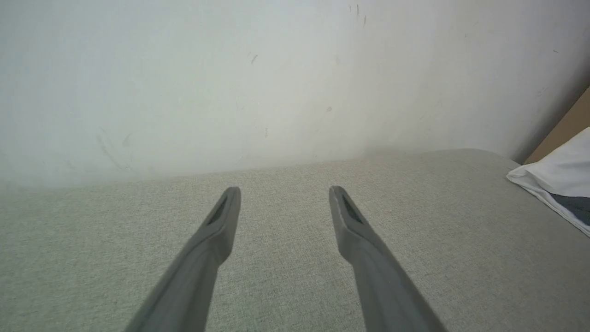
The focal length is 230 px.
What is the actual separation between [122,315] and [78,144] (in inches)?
12.43

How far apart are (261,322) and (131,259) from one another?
119 mm

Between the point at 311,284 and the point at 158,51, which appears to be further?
the point at 158,51

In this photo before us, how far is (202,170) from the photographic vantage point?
43.2 centimetres

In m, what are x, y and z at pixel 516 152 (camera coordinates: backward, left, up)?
(-0.838, -0.861, 0.030)

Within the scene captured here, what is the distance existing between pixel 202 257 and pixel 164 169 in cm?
39.8

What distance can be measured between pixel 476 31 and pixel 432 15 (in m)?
0.140

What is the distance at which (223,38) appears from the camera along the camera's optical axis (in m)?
0.319

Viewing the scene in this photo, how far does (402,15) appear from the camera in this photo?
0.383 m

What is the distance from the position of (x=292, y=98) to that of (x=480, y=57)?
456 mm

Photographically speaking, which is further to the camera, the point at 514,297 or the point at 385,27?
the point at 385,27

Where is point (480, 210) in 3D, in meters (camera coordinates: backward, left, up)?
(-0.292, -0.248, -0.066)

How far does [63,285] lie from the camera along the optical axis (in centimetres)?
15.7

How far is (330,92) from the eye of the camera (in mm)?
427

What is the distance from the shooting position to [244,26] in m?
0.318

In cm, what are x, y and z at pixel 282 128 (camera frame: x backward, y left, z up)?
(-43.9, 2.2, 6.0)

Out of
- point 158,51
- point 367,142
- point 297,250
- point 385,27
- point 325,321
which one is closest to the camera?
point 325,321

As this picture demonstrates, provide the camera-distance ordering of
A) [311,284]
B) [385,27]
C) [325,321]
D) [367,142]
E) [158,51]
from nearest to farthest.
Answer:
[325,321] → [311,284] → [158,51] → [385,27] → [367,142]

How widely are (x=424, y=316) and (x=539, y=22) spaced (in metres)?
0.805

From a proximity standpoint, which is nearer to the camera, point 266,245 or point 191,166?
point 266,245

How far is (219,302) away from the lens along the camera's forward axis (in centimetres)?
15.9

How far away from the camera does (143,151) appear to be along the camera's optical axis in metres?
0.377

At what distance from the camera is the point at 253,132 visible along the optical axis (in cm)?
42.2
